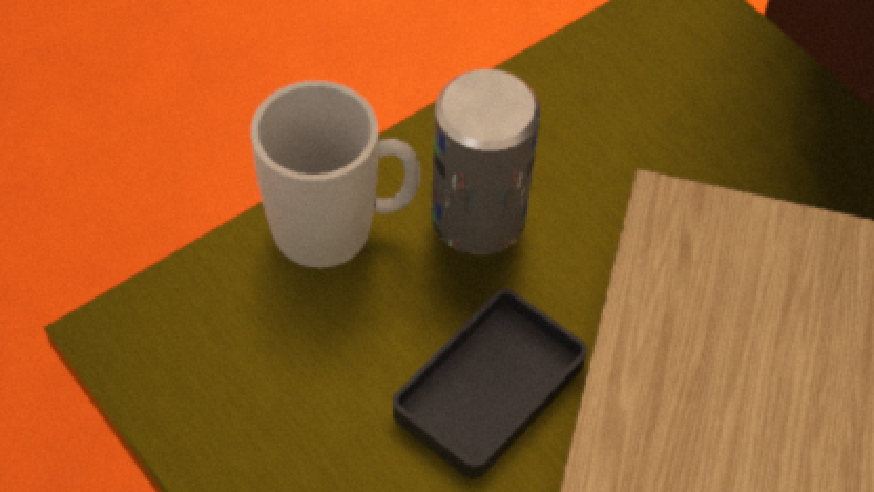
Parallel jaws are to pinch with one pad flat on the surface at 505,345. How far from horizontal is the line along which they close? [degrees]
90

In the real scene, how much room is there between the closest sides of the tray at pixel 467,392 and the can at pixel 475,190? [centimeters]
4

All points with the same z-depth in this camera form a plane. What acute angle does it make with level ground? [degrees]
35

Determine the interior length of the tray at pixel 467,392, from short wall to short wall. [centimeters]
11

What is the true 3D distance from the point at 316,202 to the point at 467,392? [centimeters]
16

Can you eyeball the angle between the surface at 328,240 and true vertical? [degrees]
5

